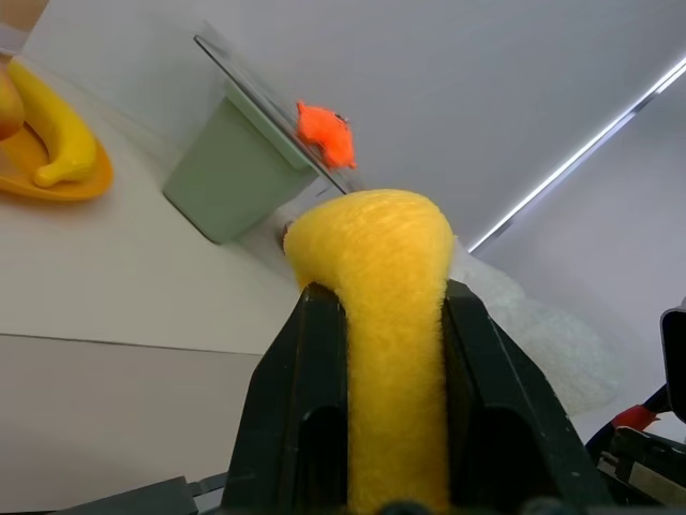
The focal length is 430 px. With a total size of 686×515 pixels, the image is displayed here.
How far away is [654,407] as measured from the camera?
0.539ft

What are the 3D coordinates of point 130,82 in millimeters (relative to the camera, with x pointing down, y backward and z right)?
(-220, -518, -264)

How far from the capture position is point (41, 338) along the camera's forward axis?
0.23 meters

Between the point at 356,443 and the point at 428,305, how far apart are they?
26 mm

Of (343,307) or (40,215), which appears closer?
(343,307)

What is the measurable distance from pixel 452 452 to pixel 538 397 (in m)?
0.02

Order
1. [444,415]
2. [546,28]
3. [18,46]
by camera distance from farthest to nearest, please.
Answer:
[546,28], [18,46], [444,415]

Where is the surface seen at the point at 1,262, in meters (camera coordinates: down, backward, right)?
(0.002, -0.242, -0.199)

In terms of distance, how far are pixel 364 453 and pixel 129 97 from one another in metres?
0.59

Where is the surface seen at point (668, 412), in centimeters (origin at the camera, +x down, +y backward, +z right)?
(5.9, -16.2, 12.6)

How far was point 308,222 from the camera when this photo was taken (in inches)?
3.79

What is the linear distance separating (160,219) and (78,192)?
4.44 inches

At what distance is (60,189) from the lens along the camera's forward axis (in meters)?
0.32

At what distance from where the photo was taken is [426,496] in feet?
0.22

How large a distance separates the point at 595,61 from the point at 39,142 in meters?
1.08

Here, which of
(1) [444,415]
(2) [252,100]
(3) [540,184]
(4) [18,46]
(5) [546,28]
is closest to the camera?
(1) [444,415]

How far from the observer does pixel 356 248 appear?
0.265ft

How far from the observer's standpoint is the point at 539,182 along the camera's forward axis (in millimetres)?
1221

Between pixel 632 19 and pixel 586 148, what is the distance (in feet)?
1.19

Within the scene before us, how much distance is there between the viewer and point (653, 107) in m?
1.11

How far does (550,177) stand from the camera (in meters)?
1.22

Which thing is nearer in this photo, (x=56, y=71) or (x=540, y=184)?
(x=56, y=71)
